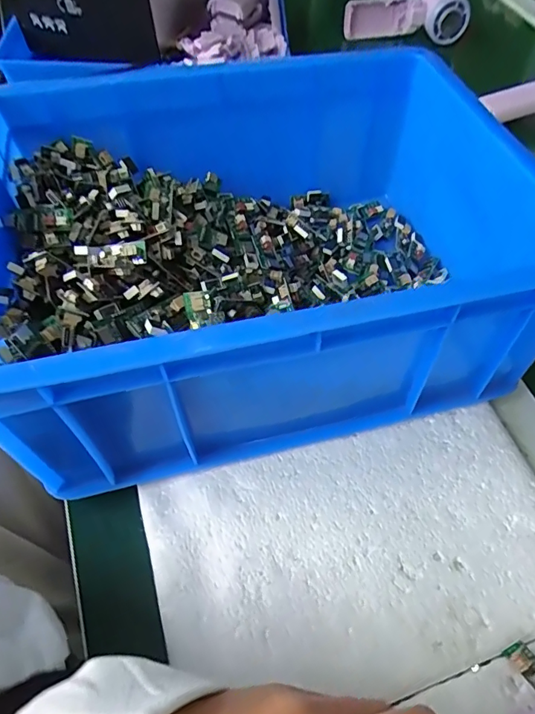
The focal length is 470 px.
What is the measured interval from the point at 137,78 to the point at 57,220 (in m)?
0.130

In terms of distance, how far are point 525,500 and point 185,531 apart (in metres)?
0.217

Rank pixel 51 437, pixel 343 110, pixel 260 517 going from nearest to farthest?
1. pixel 51 437
2. pixel 260 517
3. pixel 343 110

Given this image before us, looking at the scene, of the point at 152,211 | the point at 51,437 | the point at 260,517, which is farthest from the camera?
the point at 152,211

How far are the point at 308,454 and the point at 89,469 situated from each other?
0.137 metres

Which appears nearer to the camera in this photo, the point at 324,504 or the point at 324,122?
the point at 324,504

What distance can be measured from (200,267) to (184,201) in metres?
0.051

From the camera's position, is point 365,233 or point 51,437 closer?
point 51,437

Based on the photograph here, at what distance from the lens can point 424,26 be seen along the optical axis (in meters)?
0.648

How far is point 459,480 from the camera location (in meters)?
0.299

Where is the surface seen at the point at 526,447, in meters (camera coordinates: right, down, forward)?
(0.188, 0.066, 0.327)

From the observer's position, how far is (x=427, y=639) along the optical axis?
0.815 feet

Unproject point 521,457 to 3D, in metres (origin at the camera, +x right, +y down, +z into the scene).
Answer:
(0.175, 0.069, 0.309)

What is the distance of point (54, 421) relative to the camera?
0.230 metres

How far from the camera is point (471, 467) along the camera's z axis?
30.4 centimetres

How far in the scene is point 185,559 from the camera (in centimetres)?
27.7

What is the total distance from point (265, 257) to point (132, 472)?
0.560ft

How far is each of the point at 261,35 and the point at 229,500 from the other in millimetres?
538

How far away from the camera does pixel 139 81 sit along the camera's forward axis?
35.1 cm

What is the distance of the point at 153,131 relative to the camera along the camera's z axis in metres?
0.373

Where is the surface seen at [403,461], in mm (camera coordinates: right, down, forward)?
(92, 71, 308)

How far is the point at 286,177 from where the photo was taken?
1.505 feet
